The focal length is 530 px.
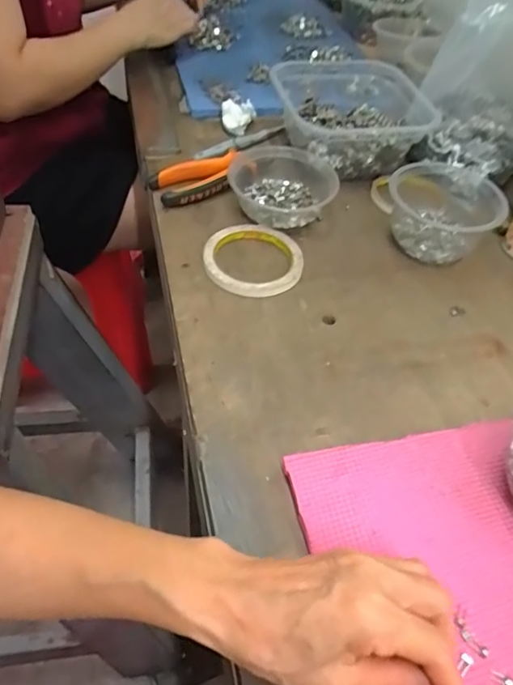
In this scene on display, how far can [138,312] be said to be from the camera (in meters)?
1.453

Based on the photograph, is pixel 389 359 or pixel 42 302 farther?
pixel 42 302

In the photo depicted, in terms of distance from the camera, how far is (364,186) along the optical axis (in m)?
0.633

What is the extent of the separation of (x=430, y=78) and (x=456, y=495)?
0.505 m

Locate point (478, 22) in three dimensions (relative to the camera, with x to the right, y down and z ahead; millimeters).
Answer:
(244, -352, 586)

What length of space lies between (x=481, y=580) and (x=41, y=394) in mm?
1084

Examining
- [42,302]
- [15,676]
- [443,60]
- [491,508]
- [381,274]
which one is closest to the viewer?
[491,508]

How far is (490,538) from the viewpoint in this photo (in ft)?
1.183

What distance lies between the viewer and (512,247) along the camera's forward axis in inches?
22.21

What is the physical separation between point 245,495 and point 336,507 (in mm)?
63

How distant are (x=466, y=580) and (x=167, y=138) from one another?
562 mm

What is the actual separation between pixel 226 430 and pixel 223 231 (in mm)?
231

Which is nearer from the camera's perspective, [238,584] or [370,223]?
[238,584]

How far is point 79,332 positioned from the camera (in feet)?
2.494

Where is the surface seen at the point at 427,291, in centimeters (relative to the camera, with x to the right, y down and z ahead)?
(16.9, -5.0, 52.7)

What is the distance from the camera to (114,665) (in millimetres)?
861

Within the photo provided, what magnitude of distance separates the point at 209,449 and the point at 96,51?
1.861 ft

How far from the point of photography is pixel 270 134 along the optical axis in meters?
0.679

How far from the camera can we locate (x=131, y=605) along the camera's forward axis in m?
0.281

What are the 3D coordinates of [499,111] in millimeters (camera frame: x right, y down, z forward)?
(295, -280, 646)

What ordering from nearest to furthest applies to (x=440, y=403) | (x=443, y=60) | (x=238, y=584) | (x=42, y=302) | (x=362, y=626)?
(x=362, y=626)
(x=238, y=584)
(x=440, y=403)
(x=443, y=60)
(x=42, y=302)

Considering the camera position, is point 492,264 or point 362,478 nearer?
point 362,478

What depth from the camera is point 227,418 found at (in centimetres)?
41.1
